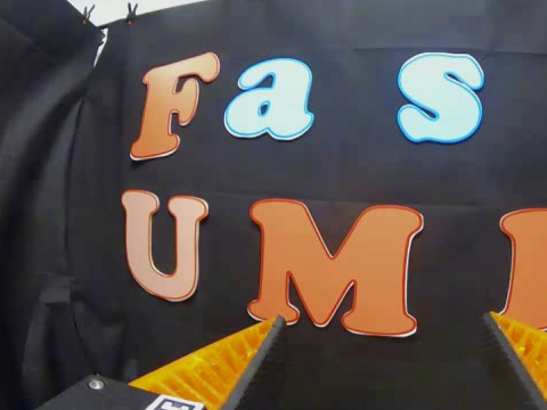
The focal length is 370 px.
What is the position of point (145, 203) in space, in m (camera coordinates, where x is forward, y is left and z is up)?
(0.999, 0.359, -0.002)

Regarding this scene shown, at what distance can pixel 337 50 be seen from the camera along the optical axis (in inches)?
33.59

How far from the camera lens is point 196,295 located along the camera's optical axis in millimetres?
889

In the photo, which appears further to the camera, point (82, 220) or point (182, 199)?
point (82, 220)

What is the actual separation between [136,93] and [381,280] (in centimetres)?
97.2

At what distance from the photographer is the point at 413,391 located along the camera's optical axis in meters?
0.65

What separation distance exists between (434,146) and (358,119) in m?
0.18

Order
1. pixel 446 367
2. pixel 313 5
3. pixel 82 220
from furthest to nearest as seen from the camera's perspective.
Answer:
pixel 82 220 → pixel 313 5 → pixel 446 367

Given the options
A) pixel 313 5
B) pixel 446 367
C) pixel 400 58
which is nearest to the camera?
pixel 446 367

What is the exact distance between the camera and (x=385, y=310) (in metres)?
0.69

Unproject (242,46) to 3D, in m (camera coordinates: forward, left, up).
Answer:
(0.994, 0.116, 0.514)

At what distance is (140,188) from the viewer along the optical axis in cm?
102.2

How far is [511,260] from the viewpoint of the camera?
610mm

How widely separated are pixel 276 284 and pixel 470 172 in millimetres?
485

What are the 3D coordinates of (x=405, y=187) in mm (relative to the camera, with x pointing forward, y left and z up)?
(717, -263, 39)

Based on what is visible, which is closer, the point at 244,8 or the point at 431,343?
the point at 431,343

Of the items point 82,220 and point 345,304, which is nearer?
point 345,304

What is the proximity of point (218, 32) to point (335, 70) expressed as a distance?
18.30 inches

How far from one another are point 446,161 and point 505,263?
271mm

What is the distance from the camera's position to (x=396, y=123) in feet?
2.46

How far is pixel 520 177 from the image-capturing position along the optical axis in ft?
2.06

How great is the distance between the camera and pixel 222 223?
2.860ft

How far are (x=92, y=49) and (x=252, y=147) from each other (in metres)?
0.99
